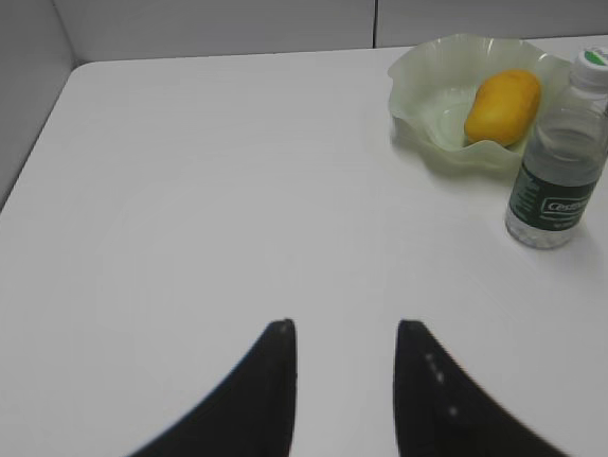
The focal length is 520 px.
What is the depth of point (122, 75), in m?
0.66
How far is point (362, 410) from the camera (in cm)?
36.1
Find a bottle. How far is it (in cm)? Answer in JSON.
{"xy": [567, 150], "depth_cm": 38.9}
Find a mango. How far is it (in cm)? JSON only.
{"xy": [503, 110], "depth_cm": 52.5}
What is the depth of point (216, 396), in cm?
8.5
